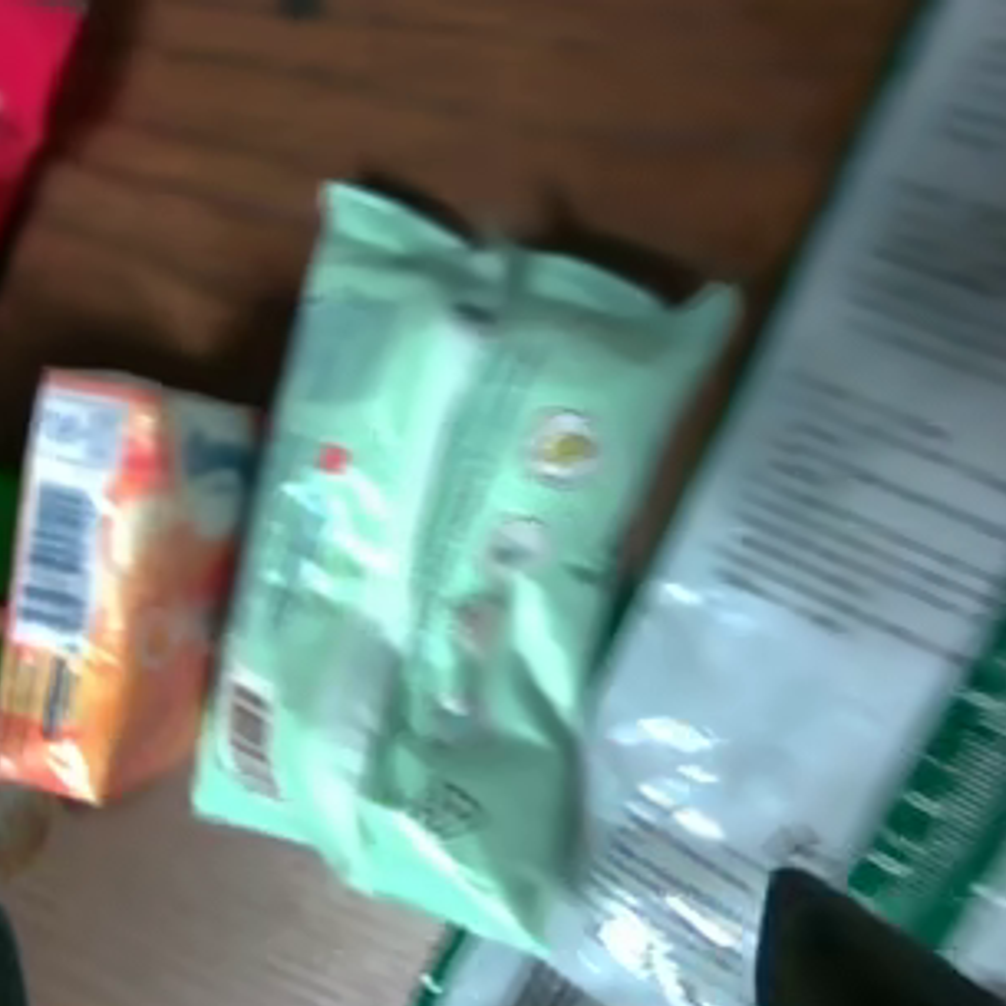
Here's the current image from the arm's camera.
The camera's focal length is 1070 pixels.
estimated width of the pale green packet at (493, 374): 66 millimetres.
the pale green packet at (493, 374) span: 122 millimetres.
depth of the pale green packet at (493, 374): 187 millimetres.
